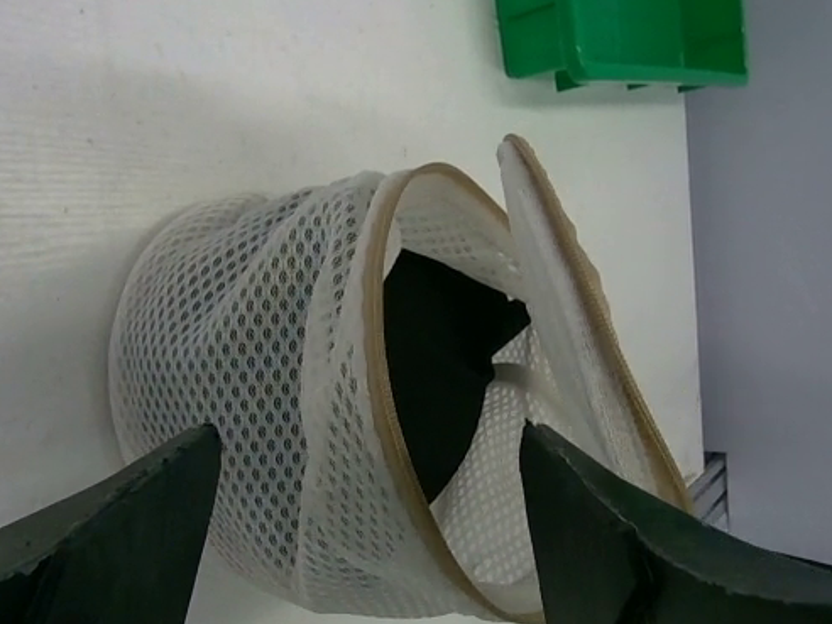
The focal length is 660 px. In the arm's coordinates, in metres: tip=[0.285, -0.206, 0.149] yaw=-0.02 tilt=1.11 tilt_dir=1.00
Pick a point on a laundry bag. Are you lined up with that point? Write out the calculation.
Laundry bag: pixel (372, 328)
Where the gripper would land if lowered vertically: (176, 401)
Offset right in the picture ≈ 0.009 m
Offset up in the picture ≈ 0.023 m
Picture right, in the arm's axes = (cos(yaw), sin(yaw)) = (cos(-0.02), sin(-0.02)) = (1.000, -0.020)
Picture up, in the arm's axes = (-sin(yaw), cos(yaw)) = (0.020, 1.000)
Move = offset right * picture right + offset up * picture up = 0.009 * (1.000, -0.020) + 0.023 * (0.020, 1.000) = (0.009, 0.023) m
Goal = tip + move = (0.285, -0.206) + (0.009, 0.023) = (0.294, -0.183) m
Distance to move = sqrt(0.009^2 + 0.023^2) = 0.025 m
Lined up (within 0.02 m)? 0.025 >= 0.02, so no
